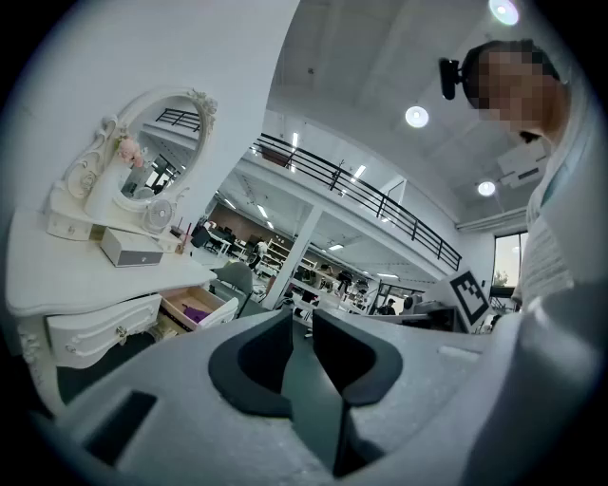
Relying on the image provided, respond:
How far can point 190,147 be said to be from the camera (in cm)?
299.5

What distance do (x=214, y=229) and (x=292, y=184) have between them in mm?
4621

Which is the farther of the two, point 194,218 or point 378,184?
point 378,184

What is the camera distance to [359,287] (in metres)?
3.331

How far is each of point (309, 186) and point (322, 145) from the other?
2.168 meters

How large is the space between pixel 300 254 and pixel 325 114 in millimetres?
4125

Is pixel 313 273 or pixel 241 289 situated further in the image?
pixel 313 273

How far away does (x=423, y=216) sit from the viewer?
4.404 m

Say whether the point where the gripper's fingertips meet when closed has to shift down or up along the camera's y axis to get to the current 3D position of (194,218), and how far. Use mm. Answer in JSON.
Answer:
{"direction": "up", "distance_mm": 228}

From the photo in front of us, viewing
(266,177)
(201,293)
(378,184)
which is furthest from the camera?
(378,184)

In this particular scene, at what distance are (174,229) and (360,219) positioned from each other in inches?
139.35

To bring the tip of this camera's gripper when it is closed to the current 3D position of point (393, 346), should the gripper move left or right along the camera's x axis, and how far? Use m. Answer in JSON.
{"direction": "right", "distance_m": 0.035}

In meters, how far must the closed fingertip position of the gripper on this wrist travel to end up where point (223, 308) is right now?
0.698

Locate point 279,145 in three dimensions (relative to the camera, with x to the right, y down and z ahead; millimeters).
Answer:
(-699, -2680, 3565)

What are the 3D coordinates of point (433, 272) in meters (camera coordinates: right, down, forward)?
(4.188, 1.044, 3.676)

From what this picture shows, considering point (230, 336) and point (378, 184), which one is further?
point (378, 184)

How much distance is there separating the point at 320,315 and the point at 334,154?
5.225m

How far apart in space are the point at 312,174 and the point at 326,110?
82.81 inches

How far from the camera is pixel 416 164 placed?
353.0cm

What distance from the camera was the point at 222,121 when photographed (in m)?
0.679

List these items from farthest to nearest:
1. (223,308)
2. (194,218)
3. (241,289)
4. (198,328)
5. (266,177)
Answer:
(266,177) → (241,289) → (194,218) → (223,308) → (198,328)

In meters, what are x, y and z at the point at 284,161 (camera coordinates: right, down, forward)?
(-0.520, -2.044, 3.405)

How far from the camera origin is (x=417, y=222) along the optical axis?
12.648ft

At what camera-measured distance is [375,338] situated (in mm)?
61

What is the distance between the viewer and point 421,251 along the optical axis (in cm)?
358.6

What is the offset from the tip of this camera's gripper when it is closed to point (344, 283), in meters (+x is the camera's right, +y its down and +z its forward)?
(0.899, 0.921, 3.030)

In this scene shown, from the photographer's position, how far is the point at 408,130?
2.866 m
